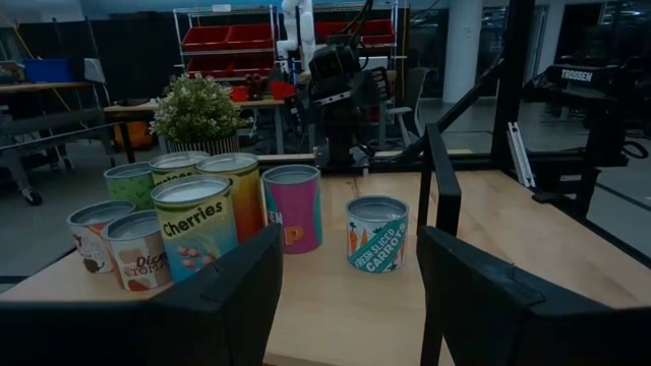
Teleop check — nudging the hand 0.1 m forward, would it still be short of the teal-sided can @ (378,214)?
Yes.
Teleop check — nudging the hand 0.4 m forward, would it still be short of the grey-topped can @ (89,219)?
No.
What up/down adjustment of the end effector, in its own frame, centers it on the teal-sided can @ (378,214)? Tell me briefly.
You'd move 0.089 m down.
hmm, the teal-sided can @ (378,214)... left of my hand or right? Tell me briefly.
My answer: right.
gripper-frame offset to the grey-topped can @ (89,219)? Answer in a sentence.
It's 0.268 m to the left, 0.098 m down and 0.221 m forward.
